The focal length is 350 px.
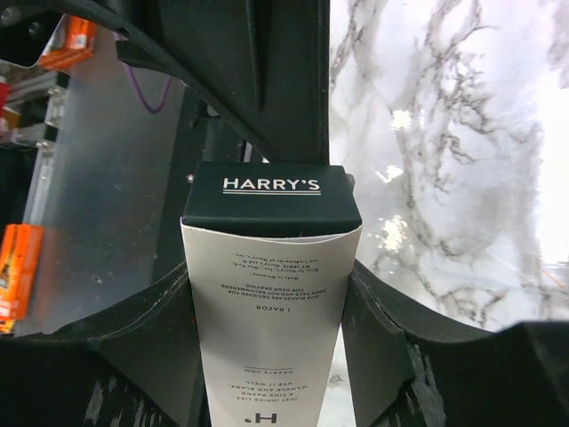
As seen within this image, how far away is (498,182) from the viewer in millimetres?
270

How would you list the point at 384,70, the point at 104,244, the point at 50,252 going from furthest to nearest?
the point at 50,252, the point at 104,244, the point at 384,70

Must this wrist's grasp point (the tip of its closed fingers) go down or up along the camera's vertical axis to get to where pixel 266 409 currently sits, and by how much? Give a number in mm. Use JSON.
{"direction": "down", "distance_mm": 60}

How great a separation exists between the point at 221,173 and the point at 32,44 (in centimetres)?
12.9

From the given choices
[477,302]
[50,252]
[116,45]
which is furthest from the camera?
[50,252]

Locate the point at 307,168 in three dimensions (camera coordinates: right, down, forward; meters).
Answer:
(0.007, -0.016, 0.122)

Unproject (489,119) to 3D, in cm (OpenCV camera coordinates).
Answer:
(16.4, -7.8, 28.1)

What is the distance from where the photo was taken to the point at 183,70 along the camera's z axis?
109mm

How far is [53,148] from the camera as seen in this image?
2.347ft

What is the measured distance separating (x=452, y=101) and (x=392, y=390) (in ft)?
0.954

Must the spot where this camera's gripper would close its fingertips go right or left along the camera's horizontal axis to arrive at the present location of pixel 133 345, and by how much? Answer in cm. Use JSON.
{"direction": "left", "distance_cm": 2.6}

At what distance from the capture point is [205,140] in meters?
0.462

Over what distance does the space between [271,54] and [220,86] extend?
0.064 ft

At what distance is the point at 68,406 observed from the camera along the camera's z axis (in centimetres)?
5.6

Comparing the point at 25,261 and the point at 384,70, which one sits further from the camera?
the point at 25,261

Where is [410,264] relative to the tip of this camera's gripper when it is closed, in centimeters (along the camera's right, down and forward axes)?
(11.1, 2.2, 14.8)

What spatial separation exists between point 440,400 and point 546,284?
0.247 m

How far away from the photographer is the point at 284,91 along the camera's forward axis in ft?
0.384

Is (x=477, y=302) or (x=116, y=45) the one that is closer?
(x=116, y=45)

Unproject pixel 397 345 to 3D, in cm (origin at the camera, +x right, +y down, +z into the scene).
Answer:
(2.1, 2.5, 6.7)

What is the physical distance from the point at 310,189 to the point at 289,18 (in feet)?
0.179

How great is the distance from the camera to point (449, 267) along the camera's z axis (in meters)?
0.280

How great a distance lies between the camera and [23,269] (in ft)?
2.158

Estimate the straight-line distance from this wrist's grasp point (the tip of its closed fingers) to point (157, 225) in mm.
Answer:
381

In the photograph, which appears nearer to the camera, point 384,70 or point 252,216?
point 252,216

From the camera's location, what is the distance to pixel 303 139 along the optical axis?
12.2 centimetres

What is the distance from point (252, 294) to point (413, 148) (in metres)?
0.251
